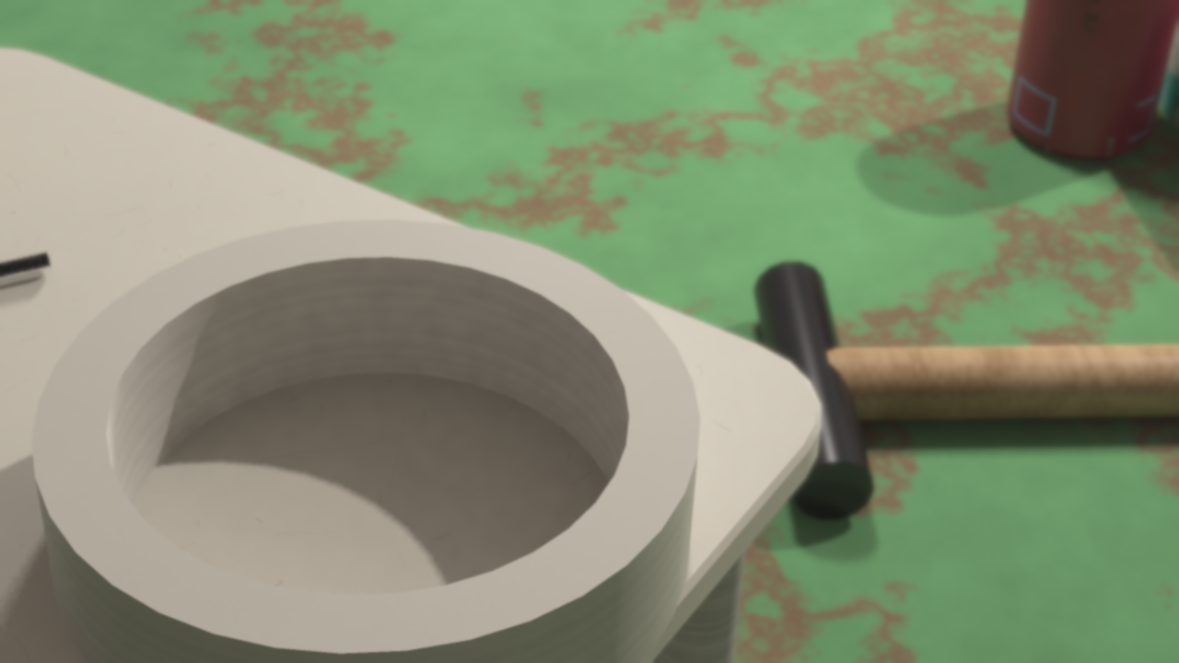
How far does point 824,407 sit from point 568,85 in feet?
0.854

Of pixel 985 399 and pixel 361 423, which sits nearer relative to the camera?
pixel 361 423

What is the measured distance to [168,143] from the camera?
0.405 metres

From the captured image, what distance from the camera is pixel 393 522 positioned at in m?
0.324

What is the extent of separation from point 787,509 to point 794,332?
0.068 m

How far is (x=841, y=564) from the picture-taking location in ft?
2.236

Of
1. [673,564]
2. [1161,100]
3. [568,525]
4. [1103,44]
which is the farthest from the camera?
[1161,100]

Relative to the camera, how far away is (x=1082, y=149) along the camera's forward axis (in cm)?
86.6

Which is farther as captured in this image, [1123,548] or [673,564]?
[1123,548]

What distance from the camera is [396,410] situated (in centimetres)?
34.5

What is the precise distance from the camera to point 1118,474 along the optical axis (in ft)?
2.365

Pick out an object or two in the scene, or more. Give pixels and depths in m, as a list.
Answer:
- hammer (937, 383): 0.723 m

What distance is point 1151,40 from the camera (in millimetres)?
837

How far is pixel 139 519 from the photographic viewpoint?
288 millimetres

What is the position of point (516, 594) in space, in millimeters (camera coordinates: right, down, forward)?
(-10, 35, 279)

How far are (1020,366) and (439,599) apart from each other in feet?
1.575

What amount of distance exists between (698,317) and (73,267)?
431 mm

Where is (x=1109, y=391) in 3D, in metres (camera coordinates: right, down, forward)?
(0.180, 0.021, 0.728)
